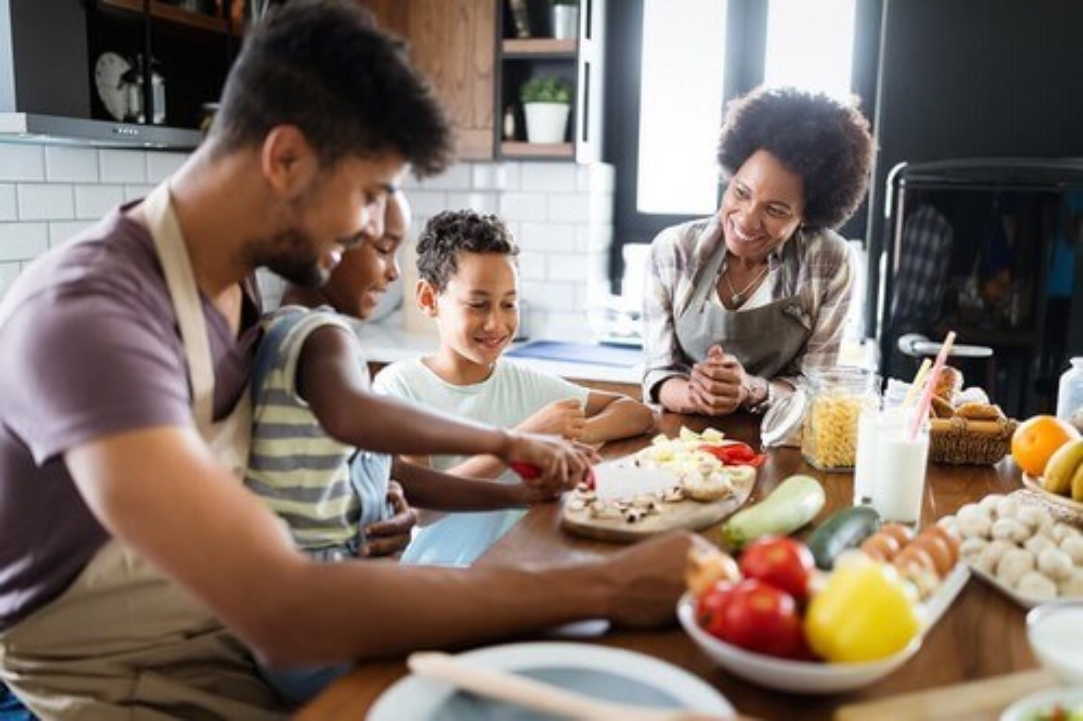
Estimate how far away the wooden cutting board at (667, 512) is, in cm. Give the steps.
Opposite edges: (558, 520), (748, 499)
True size ≈ 24.9 cm
Size in the image = √((748 - 558)² + (520 - 499)²) = 191 px
Focal length ≈ 990 px
Distance = focal length · true size / size in the image = 990 · 24.9 / 191 = 129.1 cm
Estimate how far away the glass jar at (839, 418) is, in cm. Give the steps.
Opposite edges: (839, 365), (839, 471)
True size ≈ 17.4 cm
Size in the image = 471 - 365 = 106 px
Distance = focal length · true size / size in the image = 990 · 17.4 / 106 = 162.5 cm
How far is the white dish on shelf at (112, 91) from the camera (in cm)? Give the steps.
Opposite edges: (117, 53), (112, 117)
True size ≈ 17.1 cm
Size in the image = √((117 - 112)² + (117 - 53)²) = 64 px
Distance = focal length · true size / size in the image = 990 · 17.1 / 64 = 264.5 cm
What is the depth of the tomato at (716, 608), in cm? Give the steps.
Opposite edges: (727, 580), (712, 635)
True size ≈ 5.2 cm
Size in the image = √((727 - 712)² + (635 - 580)²) = 57 px
Distance = focal length · true size / size in the image = 990 · 5.2 / 57 = 90.3 cm
